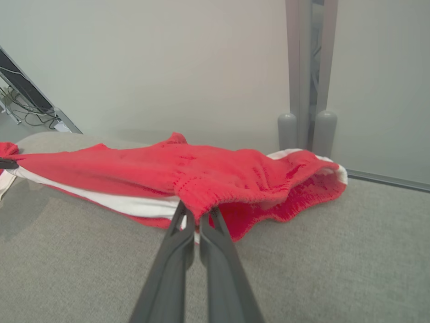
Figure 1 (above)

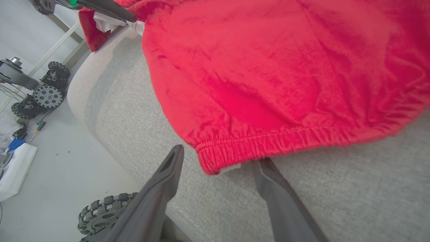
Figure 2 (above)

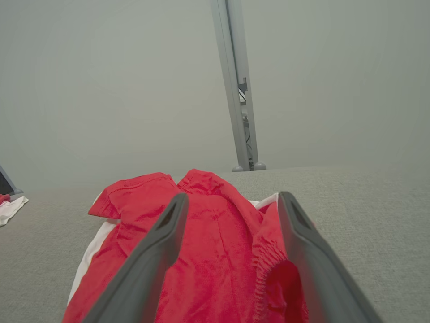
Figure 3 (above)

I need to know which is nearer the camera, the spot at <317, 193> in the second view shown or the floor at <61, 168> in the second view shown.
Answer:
the spot at <317, 193> in the second view shown
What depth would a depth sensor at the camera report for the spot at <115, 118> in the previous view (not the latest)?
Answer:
approx. 22.1 cm
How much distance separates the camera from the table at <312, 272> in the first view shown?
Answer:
approx. 19.3 cm
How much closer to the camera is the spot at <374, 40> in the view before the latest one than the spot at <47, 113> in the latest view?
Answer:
68.7 cm
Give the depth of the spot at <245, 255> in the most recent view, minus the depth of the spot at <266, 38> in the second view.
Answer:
7.1 cm
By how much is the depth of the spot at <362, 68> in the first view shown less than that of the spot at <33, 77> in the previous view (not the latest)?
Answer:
106.9 cm
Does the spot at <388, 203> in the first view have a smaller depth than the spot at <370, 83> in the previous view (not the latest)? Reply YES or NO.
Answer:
NO
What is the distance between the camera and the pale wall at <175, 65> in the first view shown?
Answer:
approx. 52.6 cm
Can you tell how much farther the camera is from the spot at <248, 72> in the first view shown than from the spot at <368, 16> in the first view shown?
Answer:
approx. 13.7 cm
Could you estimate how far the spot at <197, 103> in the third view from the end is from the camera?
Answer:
approx. 59.6 cm
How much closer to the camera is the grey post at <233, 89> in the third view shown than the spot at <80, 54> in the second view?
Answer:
108.6 cm
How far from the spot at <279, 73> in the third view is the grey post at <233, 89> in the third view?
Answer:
approx. 13.7 cm
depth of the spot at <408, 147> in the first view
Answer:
approx. 48.3 cm
